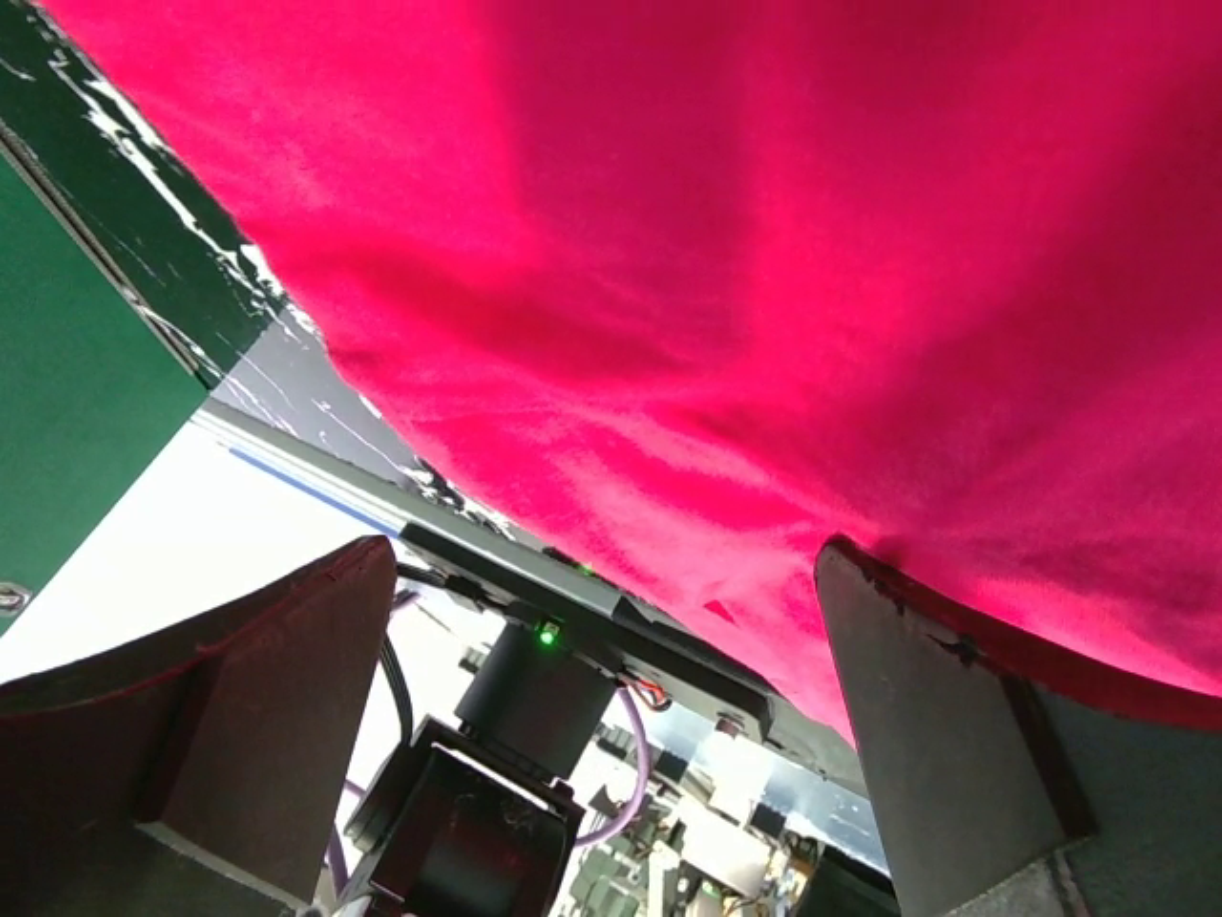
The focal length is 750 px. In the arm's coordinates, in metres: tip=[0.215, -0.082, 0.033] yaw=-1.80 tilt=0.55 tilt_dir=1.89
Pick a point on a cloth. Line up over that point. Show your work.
Cloth: pixel (722, 285)
Spot straight below the gripper: (634, 509)
Offset right in the picture: about 0.005 m
Offset up in the picture: about 0.063 m
Picture right, in the arm's axes = (cos(yaw), sin(yaw)) = (cos(-1.80), sin(-1.80)) = (-0.227, -0.974)
Picture up, in the arm's axes = (-sin(yaw), cos(yaw)) = (0.974, -0.227)
Move = offset right * picture right + offset up * picture up = 0.005 * (-0.227, -0.974) + 0.063 * (0.974, -0.227) = (0.060, -0.019) m
New position = tip + move = (0.215, -0.082) + (0.060, -0.019) = (0.275, -0.101) m
Length of the move = sqrt(0.060^2 + (-0.019)^2) = 0.063 m
Lined up to begin with (within 0.02 m)? 0.063 >= 0.02, so no
